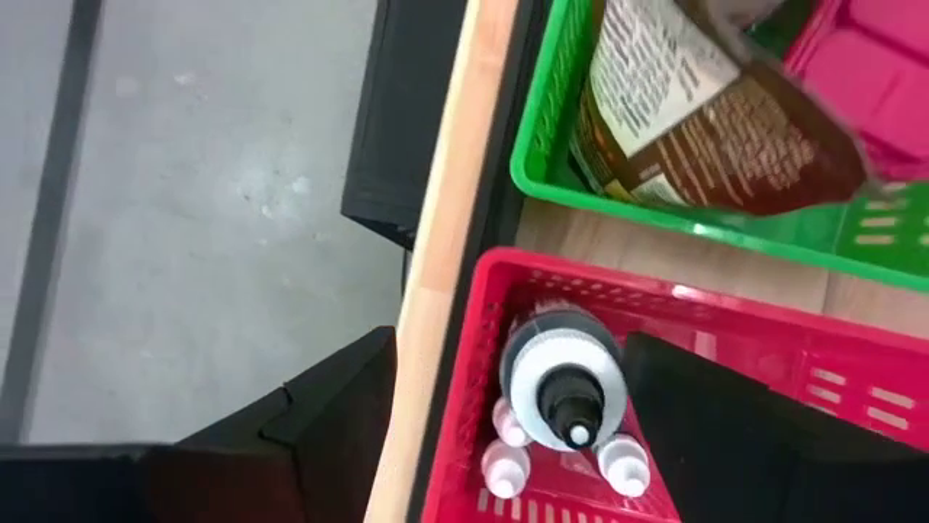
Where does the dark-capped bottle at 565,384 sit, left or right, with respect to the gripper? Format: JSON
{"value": "right"}
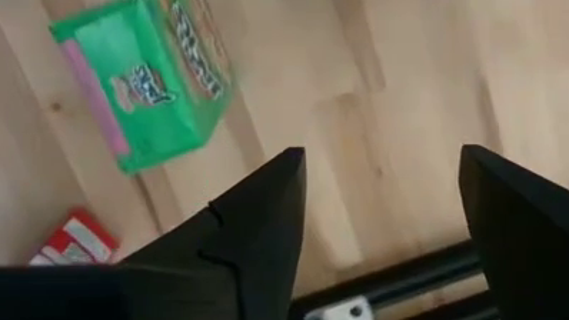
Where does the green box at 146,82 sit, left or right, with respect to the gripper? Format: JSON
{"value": "left"}
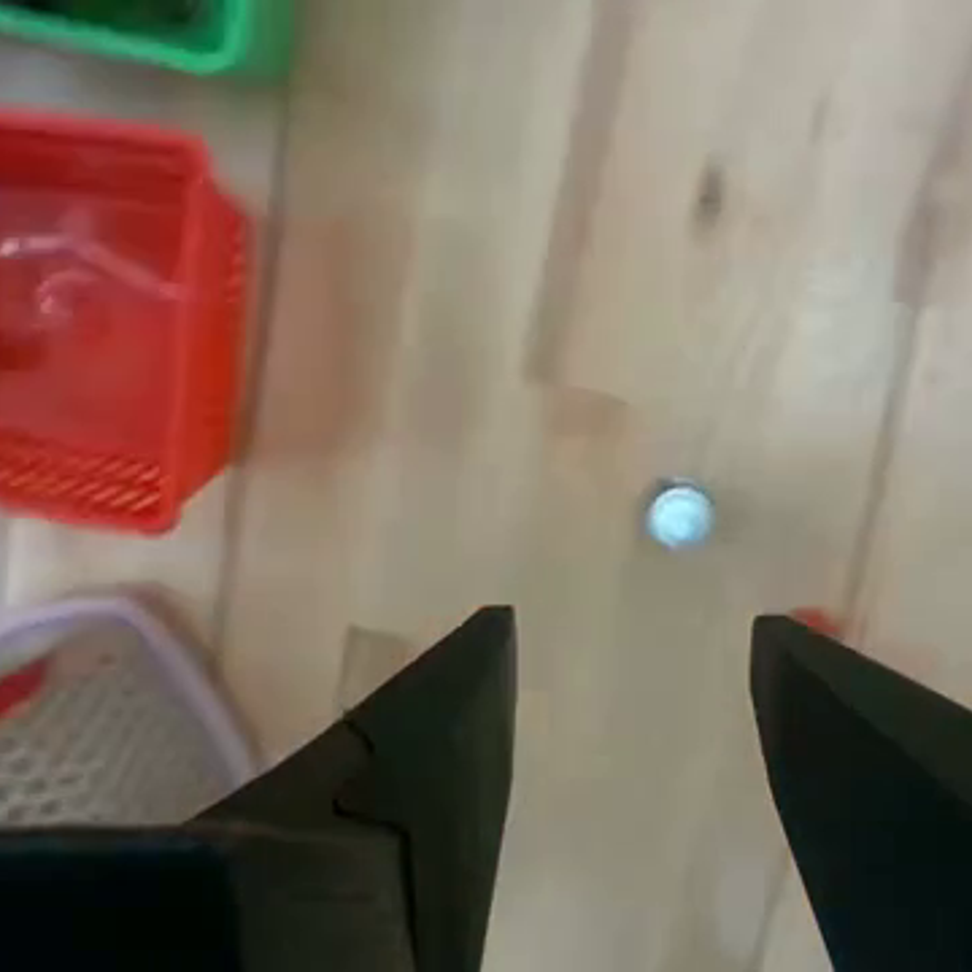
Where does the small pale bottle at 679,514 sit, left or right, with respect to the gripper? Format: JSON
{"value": "right"}
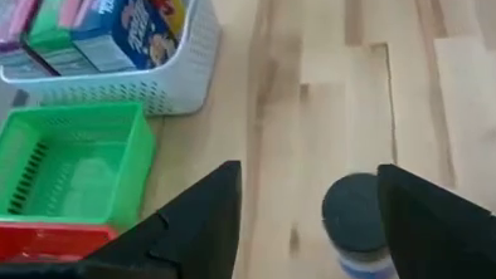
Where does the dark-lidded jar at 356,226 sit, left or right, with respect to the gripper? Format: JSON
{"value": "right"}
